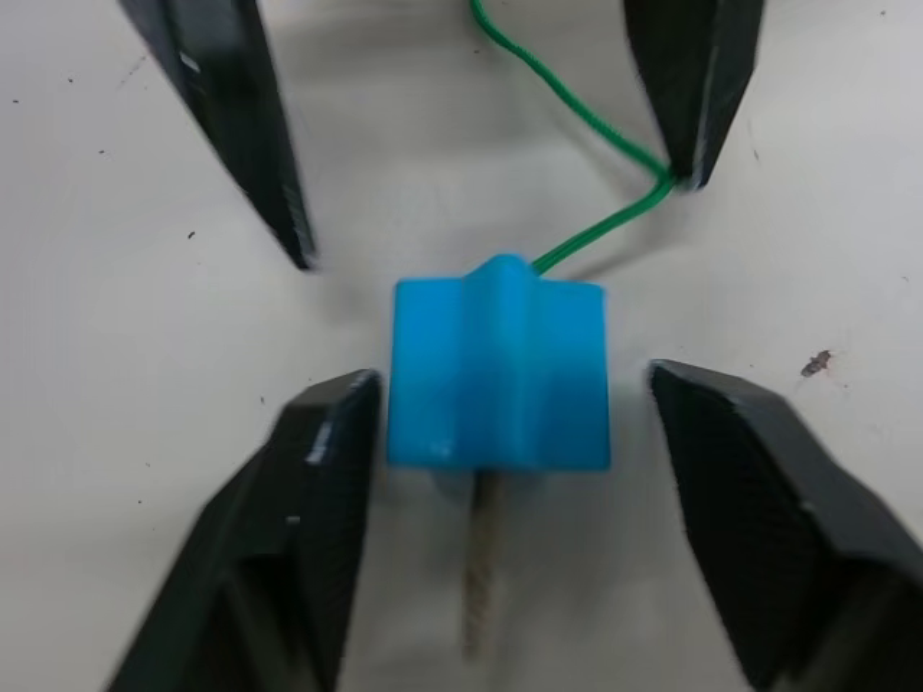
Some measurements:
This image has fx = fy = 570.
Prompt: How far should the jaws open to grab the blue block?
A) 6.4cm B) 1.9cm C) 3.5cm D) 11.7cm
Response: C)

